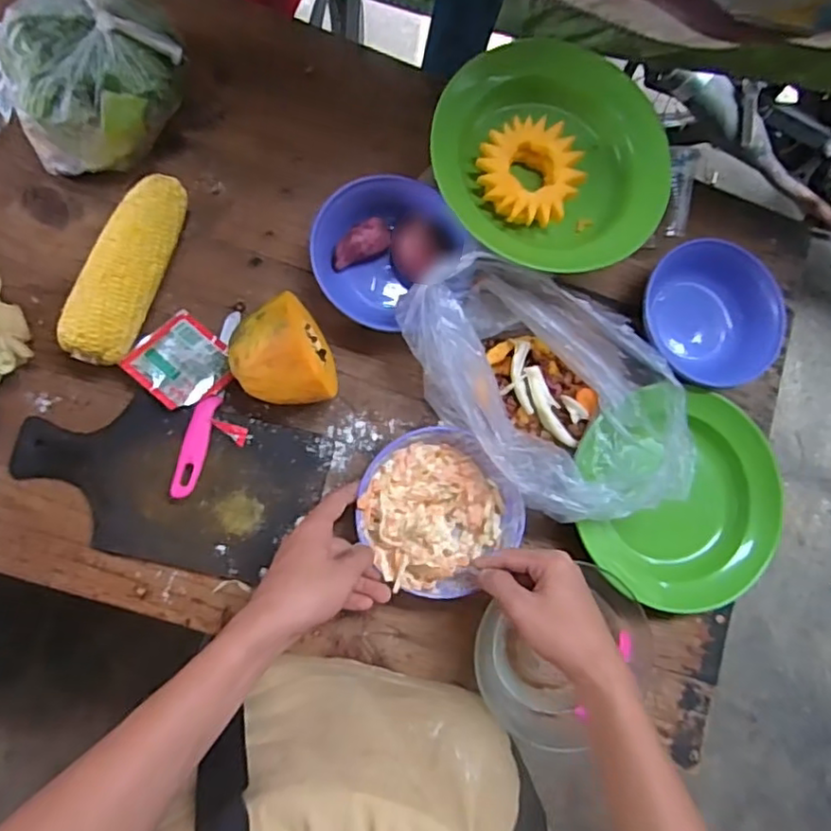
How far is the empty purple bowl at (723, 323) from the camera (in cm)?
65.6
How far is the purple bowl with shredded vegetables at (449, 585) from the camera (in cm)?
56.7
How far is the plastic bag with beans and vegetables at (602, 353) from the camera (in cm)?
58.0
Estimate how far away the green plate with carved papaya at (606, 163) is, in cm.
55.4
